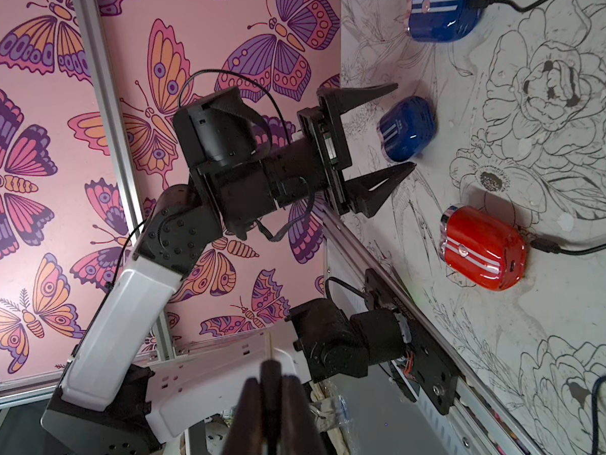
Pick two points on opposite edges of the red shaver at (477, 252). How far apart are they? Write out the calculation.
Physical span ≈ 5.1 cm
Edges: (466, 276), (495, 219)
Span in the image = √((495 − 466)² + (276 − 219)²) = 64 px
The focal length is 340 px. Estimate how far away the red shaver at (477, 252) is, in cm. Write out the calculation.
Depth = focal length × physical span ÷ span in the image = 340 × 5.1 ÷ 64 = 27.1 cm
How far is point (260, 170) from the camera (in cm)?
33.7
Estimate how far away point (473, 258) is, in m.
0.28
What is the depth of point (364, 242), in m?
0.57
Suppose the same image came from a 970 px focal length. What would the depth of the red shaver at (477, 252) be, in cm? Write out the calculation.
Depth = focal length × physical span ÷ span in the image = 970 × 5.1 ÷ 64 = 77.3 cm
